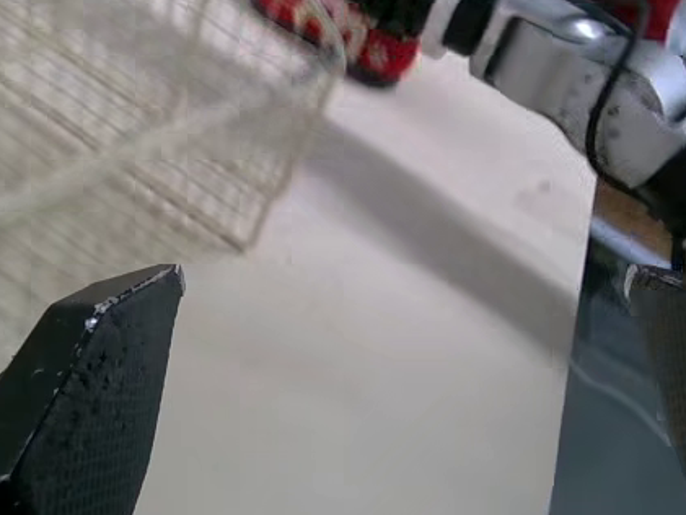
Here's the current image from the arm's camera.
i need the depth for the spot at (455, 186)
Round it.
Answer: 42 centimetres
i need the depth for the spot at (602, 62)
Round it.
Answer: 32 centimetres
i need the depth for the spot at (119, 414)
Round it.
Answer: 8 centimetres
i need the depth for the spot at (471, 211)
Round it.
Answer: 40 centimetres
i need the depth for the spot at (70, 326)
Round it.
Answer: 7 centimetres
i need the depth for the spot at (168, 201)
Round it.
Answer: 29 centimetres
